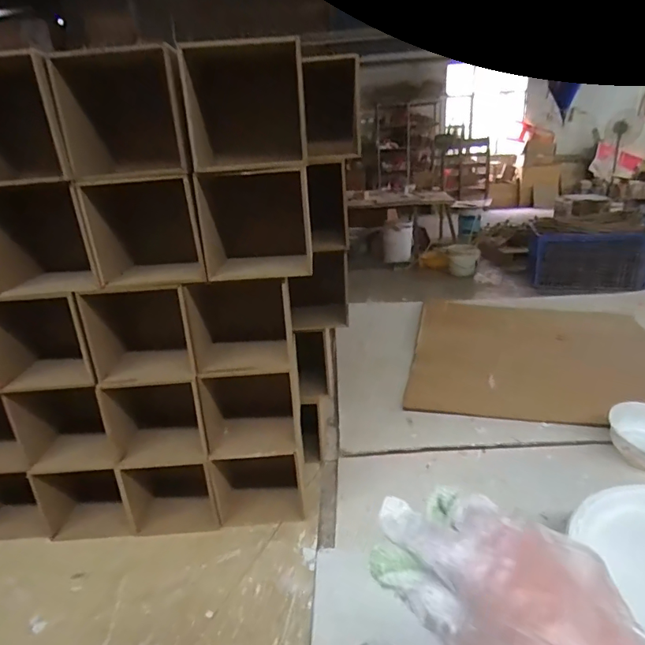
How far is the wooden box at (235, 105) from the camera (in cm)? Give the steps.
Opposite edges: (242, 40), (242, 168)
Physical size ≈ 13.3 cm
Size in pixels = 168 − 40 = 128 px
Focal length ≈ 460 px
Distance from the camera = focal length × physical size ÷ size in pixels = 460 × 13.3 ÷ 128 = 47.8 cm
